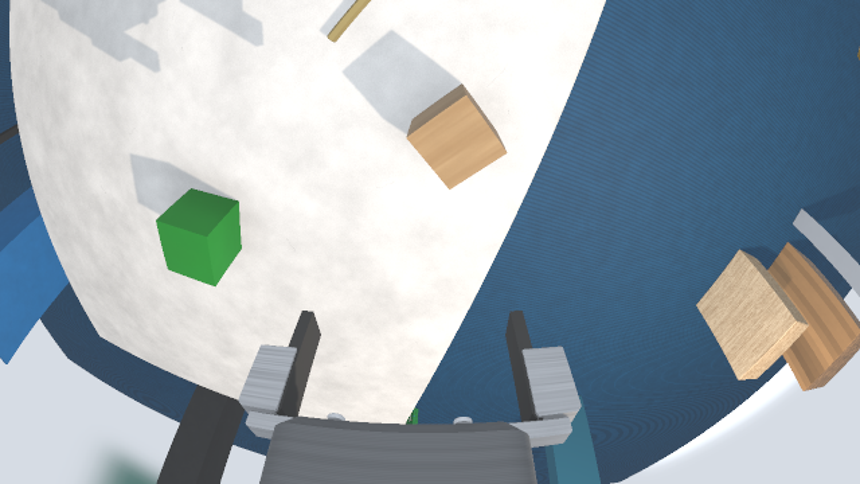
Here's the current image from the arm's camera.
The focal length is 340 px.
Please report the distance between the fingertips and the cube near (456, 137). Tell me briefly.

It's 4 inches.

Please report the distance between the fingertips and the block near (200, 235). Tell me briefly.

It's 7 inches.

Please report the distance between the fingertips and the spot at pixel (141, 3). Tell me briefly.

It's 12 inches.

